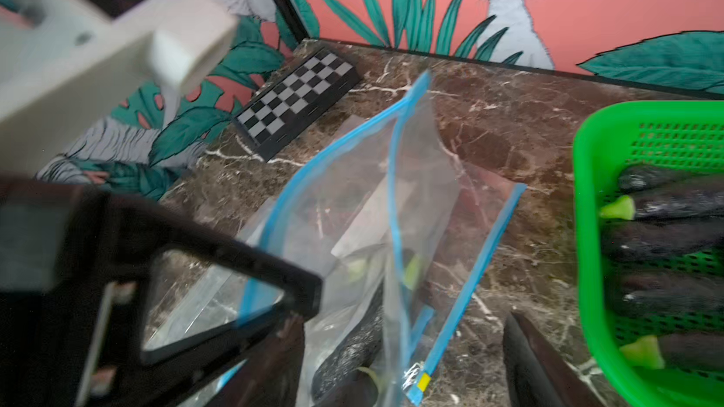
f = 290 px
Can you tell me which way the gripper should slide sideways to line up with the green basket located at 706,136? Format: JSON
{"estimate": "right"}
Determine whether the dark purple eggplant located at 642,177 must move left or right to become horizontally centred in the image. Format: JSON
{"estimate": "left"}
